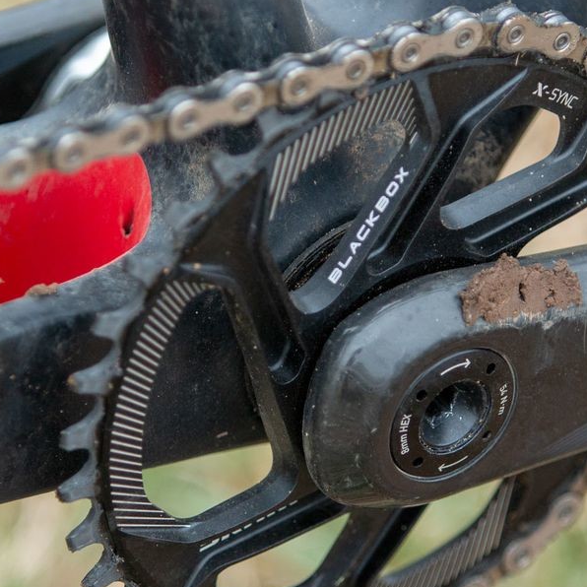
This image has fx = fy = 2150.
- Euclidean distance the mud clump at (x=519, y=292) to the point at (x=427, y=155): 3.7 centimetres
- Euclidean distance the point at (x=283, y=489) to the point at (x=106, y=399): 6.0 centimetres
- the mud clump at (x=519, y=292) observed depth: 47.6 centimetres
- camera range to the point at (x=341, y=427): 46.2 centimetres
- the point at (x=106, y=399) observed depth: 44.5 centimetres
- the point at (x=427, y=155) depth (from camera): 46.7 centimetres
